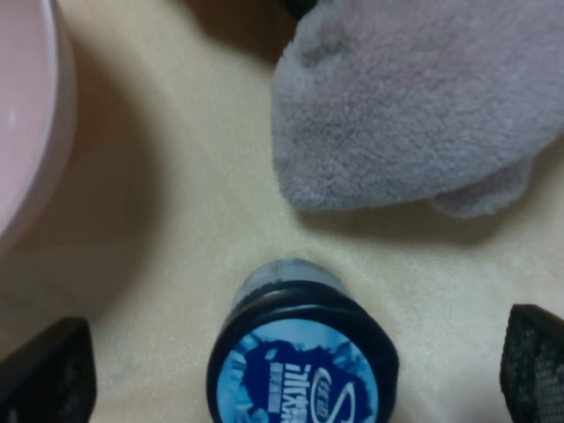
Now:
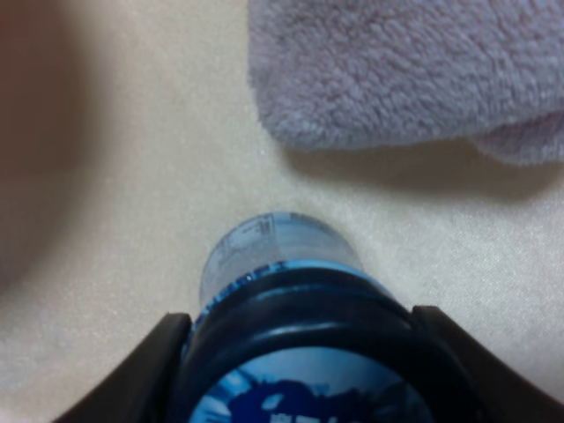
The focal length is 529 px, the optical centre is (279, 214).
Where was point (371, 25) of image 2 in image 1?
[350, 135]
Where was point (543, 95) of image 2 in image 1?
[461, 174]
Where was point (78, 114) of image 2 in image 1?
[149, 192]
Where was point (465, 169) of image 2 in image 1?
[432, 223]
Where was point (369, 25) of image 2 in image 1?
[349, 135]
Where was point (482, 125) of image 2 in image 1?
[426, 193]
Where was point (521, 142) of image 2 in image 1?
[459, 202]
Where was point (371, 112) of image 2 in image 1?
[355, 186]
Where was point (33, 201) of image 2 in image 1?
[115, 256]
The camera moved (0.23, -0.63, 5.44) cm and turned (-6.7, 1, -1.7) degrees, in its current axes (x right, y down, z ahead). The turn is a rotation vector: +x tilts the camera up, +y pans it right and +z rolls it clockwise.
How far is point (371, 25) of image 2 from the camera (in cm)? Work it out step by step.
Same point in image 1: (350, 135)
Lens distortion: small
Corrected for the turn = (350, 135) rotated by (6.7, -1, 1.7) degrees = (346, 73)
Parallax in y = 73 - 25 = 48 px
Pixels from centre = 73 - 214 = -141 px
Depth = (focal length * move down - pixels from centre * move ahead) / parallax = (529 * (-0.63) - (-141) * 5.44) / 48 = (-333.27 - (-767.04)) / 48 = 433.77 / 48 = 9.0 cm
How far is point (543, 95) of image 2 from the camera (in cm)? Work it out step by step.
Same point in image 1: (461, 174)
Lens distortion: small
Corrected for the turn = (461, 174) rotated by (6.7, -1, 1.7) degrees = (455, 117)
Parallax in x = 455 - 543 = -88 px
Pixels from centre = 455 - 279 = 176 px
Depth = (focal length * move right - pixels from centre * move ahead) / parallax = (529 * 0.23 - 176 * 5.44) / (-88) = (121.67 - 957.44) / (-88) = -835.77 / (-88) = 9.5 cm
